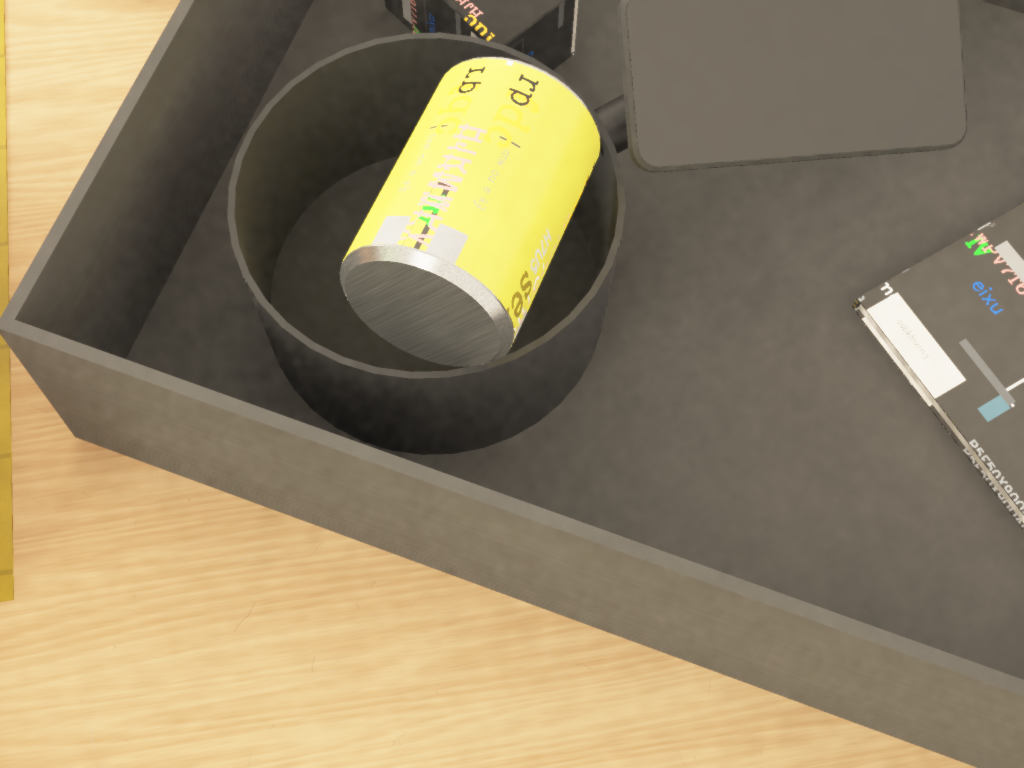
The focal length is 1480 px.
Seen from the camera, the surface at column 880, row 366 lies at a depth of 0.707 meters.
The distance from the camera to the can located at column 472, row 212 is 0.561 meters.
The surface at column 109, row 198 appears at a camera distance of 0.629 meters.
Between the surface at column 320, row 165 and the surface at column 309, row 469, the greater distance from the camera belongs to the surface at column 320, row 165.
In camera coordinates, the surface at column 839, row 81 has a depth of 0.639 meters.
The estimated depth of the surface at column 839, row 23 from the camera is 0.638 meters.
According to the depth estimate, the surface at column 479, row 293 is 0.554 meters from the camera.
